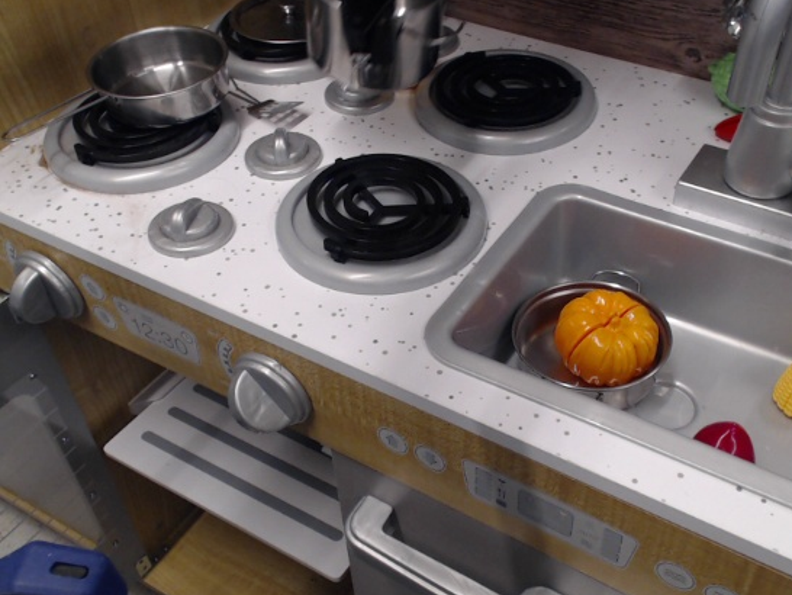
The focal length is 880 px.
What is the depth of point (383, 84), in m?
0.534
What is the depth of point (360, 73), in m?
0.486
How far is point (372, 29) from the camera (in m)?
0.477
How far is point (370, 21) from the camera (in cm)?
48.0
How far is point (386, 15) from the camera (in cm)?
48.3
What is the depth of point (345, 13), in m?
0.484
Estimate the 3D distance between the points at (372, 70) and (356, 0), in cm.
5.2
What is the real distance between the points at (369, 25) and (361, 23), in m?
0.004
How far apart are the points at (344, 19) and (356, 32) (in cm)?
1.3
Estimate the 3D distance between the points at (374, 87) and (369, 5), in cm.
6.3
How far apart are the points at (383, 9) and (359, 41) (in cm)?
2.7
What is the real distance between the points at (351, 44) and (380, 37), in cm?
3.1
